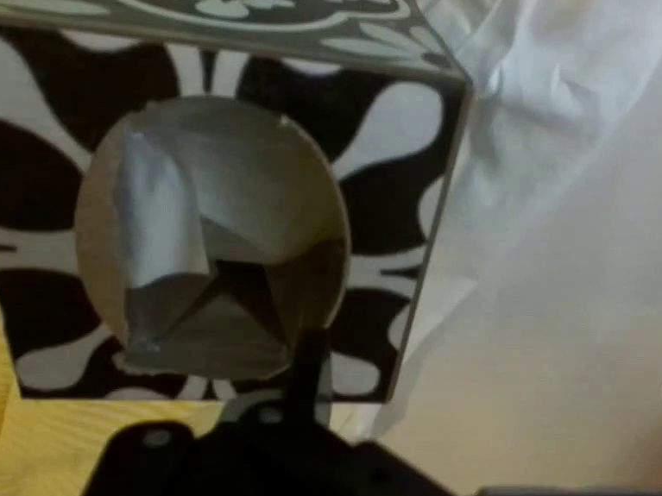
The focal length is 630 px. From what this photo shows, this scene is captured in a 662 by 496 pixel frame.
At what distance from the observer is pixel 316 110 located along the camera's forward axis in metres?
0.136

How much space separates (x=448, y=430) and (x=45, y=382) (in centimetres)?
23.8

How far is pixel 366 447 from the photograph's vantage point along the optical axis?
0.098m

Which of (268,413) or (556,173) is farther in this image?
(556,173)

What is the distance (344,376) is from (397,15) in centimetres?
10.0

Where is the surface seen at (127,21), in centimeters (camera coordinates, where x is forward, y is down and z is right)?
(13.1, -4.5, -4.0)

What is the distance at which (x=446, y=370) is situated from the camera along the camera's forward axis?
0.334 metres

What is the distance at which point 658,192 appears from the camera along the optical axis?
0.850 ft

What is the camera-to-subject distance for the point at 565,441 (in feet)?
1.105

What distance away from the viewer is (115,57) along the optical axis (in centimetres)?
12.9

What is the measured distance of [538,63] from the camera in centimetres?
22.6

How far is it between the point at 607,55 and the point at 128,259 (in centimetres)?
17.4

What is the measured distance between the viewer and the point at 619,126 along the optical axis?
0.820ft

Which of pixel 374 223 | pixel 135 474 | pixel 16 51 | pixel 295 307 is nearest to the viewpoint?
pixel 135 474

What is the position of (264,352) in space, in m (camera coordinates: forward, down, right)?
(0.171, 0.028, -0.018)

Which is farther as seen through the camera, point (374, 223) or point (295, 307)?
point (295, 307)

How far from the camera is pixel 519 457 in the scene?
0.350m

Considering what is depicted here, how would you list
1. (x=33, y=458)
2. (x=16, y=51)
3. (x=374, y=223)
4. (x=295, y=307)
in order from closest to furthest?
1. (x=16, y=51)
2. (x=374, y=223)
3. (x=295, y=307)
4. (x=33, y=458)

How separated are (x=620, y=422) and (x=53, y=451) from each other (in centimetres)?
32.1

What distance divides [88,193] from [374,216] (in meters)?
0.063

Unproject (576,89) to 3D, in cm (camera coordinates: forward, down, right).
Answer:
(22.7, -5.8, 9.0)

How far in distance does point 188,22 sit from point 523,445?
0.296 metres
